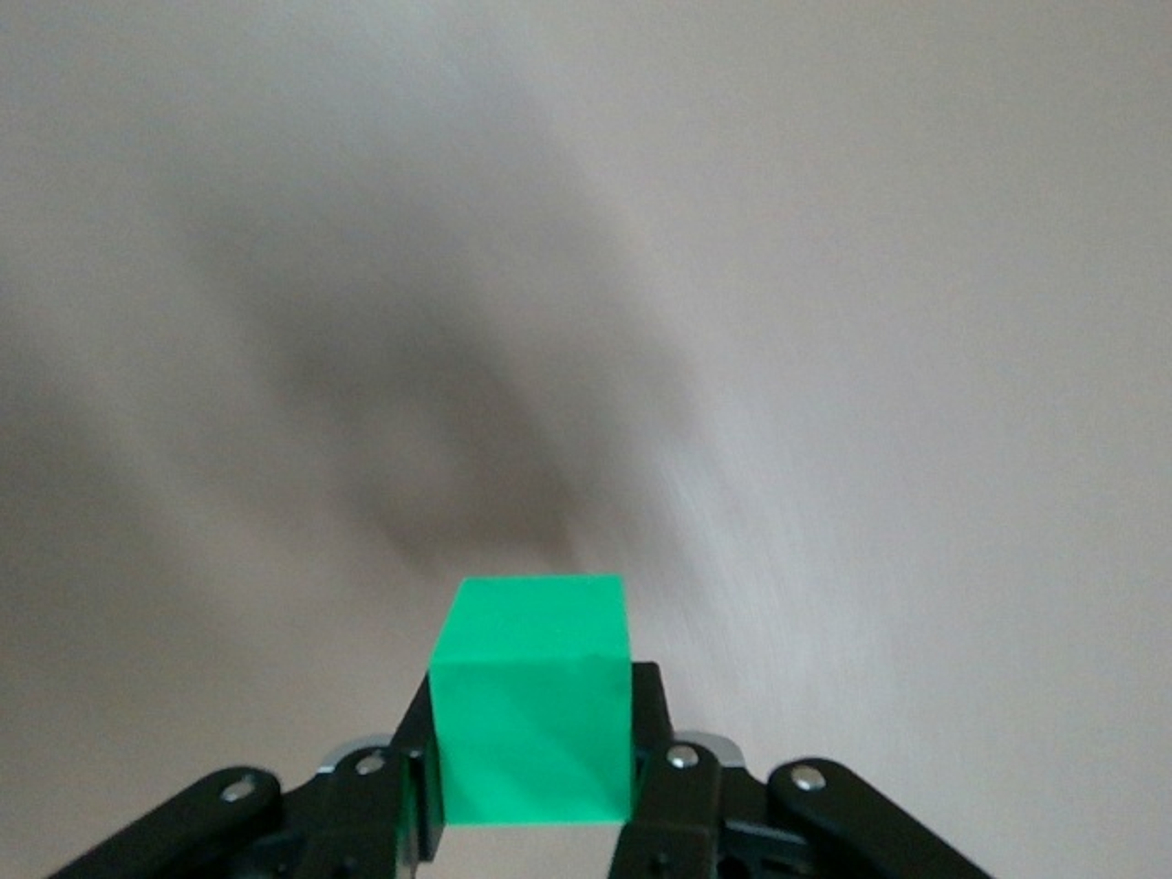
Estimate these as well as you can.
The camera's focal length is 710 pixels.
How wide does the green cube measure? Tell me briefly. Just about 3.6 cm.
How far from the camera would you say the green cube is? Tell me briefly. Looks like 12.7 cm.
